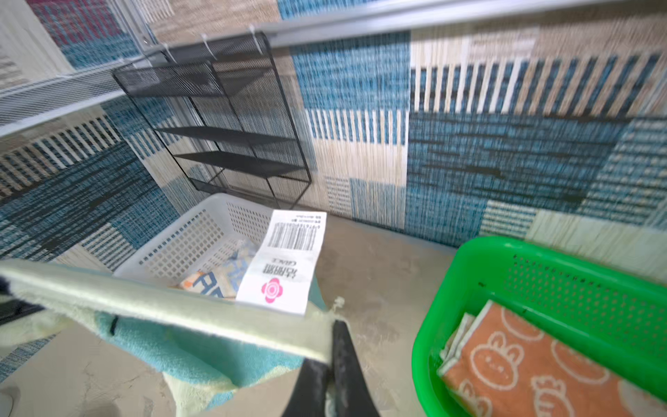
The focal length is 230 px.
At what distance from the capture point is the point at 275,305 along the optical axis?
0.310 feet

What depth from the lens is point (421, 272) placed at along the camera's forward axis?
0.45 meters

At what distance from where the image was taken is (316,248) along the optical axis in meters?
0.10

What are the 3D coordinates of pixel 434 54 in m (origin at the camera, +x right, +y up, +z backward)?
(0.143, 0.194, -0.322)

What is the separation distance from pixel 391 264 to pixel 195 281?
0.38 metres

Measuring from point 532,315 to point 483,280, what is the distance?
0.246ft

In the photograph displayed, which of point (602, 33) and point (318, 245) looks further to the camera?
point (602, 33)

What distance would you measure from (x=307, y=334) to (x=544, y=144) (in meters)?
0.41

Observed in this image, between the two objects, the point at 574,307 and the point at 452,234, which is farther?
the point at 452,234

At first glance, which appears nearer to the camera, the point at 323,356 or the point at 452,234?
the point at 323,356

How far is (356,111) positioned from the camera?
433mm

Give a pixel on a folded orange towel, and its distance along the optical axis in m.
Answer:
(523,360), 0.295 m

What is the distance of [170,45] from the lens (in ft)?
1.72

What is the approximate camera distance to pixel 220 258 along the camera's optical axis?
559 mm

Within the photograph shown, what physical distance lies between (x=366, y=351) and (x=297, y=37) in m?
0.47

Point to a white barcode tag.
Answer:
(288,260)

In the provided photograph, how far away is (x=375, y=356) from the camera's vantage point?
1.183 feet

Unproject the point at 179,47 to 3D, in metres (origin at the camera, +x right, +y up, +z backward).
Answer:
(-0.323, 0.318, -0.504)

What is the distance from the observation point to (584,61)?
0.850 ft
